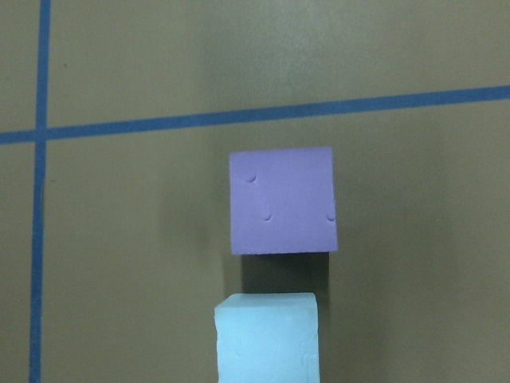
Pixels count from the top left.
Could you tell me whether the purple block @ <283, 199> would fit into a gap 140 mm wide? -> yes
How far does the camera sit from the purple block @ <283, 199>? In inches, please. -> Close to 8.4 in.
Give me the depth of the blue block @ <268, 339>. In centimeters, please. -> 20.4 cm, roughly.
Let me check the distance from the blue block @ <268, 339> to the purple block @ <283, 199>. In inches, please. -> 3.1 in
